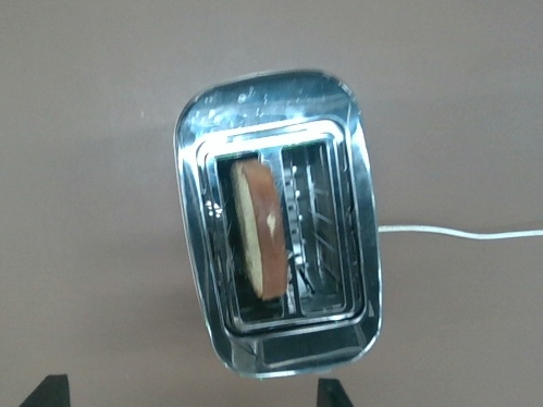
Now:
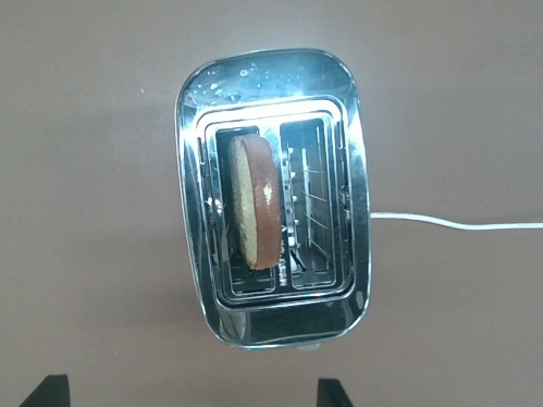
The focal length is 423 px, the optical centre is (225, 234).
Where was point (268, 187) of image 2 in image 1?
[271, 217]
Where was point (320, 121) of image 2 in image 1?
[322, 142]
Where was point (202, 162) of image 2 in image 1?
[204, 190]
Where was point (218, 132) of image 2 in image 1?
[218, 158]
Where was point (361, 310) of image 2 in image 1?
[374, 333]
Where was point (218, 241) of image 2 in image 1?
[223, 268]
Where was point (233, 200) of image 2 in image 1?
[237, 226]
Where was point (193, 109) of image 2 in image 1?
[192, 136]
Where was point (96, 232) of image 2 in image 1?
[102, 257]
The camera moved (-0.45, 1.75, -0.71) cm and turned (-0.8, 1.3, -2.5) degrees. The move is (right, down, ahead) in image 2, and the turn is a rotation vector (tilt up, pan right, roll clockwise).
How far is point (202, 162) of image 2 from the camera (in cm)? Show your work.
Same point in image 1: (204, 190)
Lens distortion: small
Corrected for the turn = (204, 190) rotated by (0.8, -1.3, 2.5) degrees = (196, 183)
Shift in y = 183 − 162 = 21 px
Pixels from centre = 183 − 234 = -51 px
Depth = (focal length × move down − pixels from centre × move ahead) / shift = (423 × 1.75 − (-51) × (-0.71)) / 21 = (740.25 − 36.21) / 21 = 704.04 / 21 = 33.5 cm
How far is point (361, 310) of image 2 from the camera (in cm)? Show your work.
Same point in image 1: (374, 333)
Lens distortion: small
Corrected for the turn = (374, 333) rotated by (0.8, -1.3, 2.5) degrees = (359, 332)
Shift in y = 332 − 310 = 22 px
Pixels from centre = 332 − 234 = 98 px
Depth = (focal length × move down − pixels from centre × move ahead) / shift = (423 × 1.75 − 98 × (-0.71)) / 22 = (740.25 − (-69.58)) / 22 = 809.83 / 22 = 36.8 cm
